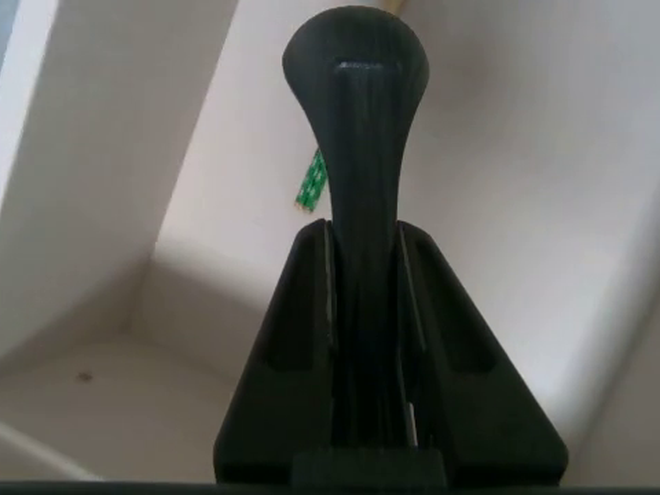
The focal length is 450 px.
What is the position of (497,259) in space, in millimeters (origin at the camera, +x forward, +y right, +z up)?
(304, 113, -8)

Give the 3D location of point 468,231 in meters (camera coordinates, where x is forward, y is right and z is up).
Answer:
(0.305, 0.094, 0.011)

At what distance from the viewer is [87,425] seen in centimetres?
23.8

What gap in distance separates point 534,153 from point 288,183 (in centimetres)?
16.7

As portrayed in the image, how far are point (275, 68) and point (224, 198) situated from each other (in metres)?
0.099

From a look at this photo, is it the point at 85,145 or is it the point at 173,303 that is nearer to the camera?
the point at 85,145

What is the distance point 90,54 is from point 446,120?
21.3 centimetres

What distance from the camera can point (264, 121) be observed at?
0.320 meters

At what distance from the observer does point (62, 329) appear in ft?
0.897

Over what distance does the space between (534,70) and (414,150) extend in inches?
3.59

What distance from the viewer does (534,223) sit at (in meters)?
0.298

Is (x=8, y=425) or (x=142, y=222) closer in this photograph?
(x=8, y=425)

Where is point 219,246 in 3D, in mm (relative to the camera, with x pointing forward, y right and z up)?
(335, -82, 0)

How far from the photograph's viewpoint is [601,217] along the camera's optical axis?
0.290m

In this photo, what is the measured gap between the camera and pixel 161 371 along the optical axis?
0.314 metres

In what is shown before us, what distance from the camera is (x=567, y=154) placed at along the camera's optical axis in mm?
290

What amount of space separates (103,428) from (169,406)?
47 mm

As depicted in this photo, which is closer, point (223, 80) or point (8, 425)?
point (8, 425)

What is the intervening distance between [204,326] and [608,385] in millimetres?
289

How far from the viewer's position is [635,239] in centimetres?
28.8

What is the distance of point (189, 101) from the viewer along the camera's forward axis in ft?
1.003
